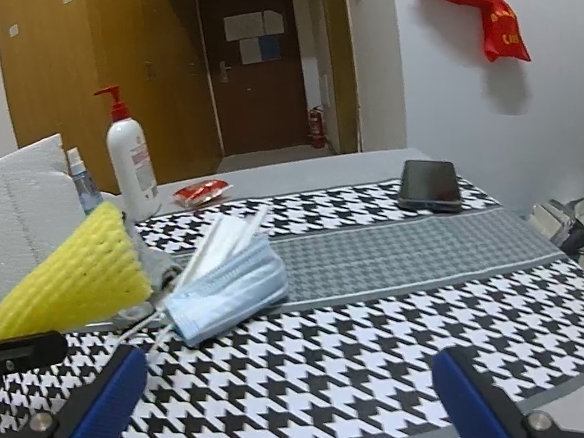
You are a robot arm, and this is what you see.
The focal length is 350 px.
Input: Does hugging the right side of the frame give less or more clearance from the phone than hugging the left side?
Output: less
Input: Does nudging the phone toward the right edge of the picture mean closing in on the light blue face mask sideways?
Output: no
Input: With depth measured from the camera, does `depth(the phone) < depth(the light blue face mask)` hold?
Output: no
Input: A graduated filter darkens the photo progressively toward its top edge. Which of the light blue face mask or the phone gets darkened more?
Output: the phone
